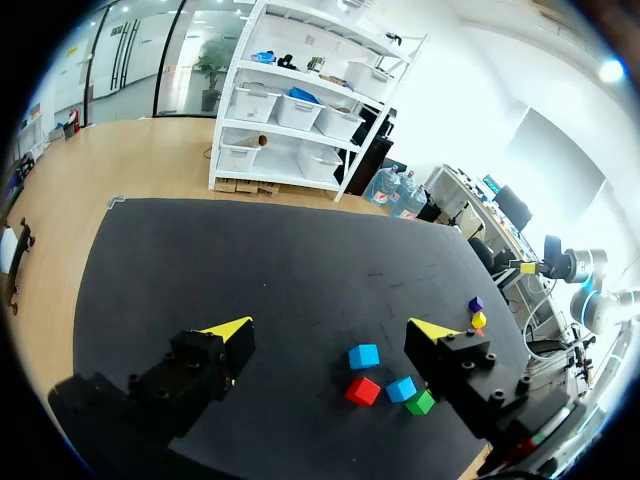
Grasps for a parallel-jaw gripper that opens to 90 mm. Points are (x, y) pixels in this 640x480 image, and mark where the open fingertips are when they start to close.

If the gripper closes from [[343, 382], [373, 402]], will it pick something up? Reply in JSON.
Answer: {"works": true}

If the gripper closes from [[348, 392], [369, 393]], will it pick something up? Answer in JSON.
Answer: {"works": false, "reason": "too_narrow"}

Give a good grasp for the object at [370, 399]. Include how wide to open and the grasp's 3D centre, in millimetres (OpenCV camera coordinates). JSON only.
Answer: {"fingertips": [[340, 378], [375, 404]], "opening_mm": 68, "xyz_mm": [40, 199, 231]}

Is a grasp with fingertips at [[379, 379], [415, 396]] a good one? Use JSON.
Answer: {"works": false, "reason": "blocked"}

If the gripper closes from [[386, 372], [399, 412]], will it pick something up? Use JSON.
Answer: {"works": true}

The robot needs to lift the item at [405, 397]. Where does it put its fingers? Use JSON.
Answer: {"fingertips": [[389, 380], [401, 402]]}

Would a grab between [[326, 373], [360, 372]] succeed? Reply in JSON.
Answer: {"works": false, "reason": "finger_hits_object"}

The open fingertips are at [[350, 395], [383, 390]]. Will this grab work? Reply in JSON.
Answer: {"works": false, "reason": "misses"}

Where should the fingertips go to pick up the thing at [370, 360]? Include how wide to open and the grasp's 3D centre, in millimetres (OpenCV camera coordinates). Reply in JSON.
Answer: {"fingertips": [[351, 343], [370, 373]], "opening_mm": 54, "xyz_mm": [45, 164, 268]}

